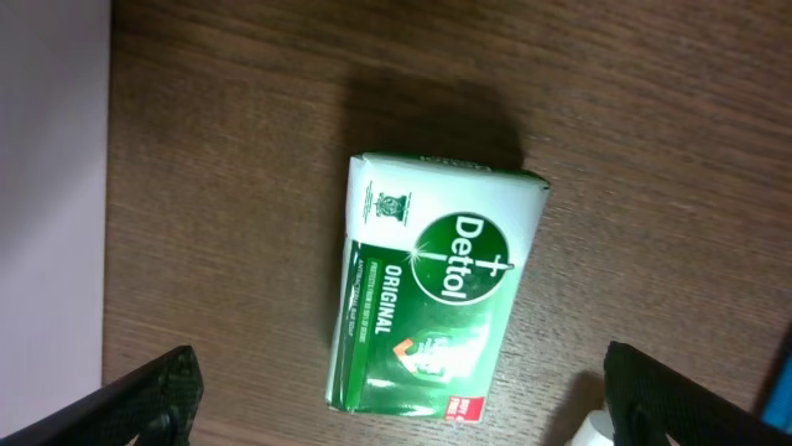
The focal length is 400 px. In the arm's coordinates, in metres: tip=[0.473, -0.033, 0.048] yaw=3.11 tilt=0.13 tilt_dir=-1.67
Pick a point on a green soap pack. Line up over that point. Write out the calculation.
Green soap pack: pixel (443, 214)
Where the gripper would land: (391, 310)
Error right in the image ≈ 0.014 m
Error up in the image ≈ 0.030 m
Image right, in the arm's axes = (cos(yaw), sin(yaw)) = (cos(3.11), sin(3.11)) = (-1.000, 0.032)
Image up, in the arm's axes = (-sin(yaw), cos(yaw)) = (-0.032, -1.000)
Move = error right × image right + error up × image up = 0.014 × (-1.000, 0.032) + 0.030 × (-0.032, -1.000) = (-0.015, -0.030) m
Target = tip + move = (0.473, -0.033) + (-0.015, -0.030) = (0.458, -0.063) m
Distance to move = √((-0.015)² + (-0.030)²) = 0.034 m
Lined up before moving (within 0.02 m)? 0.034 ≥ 0.02, so no
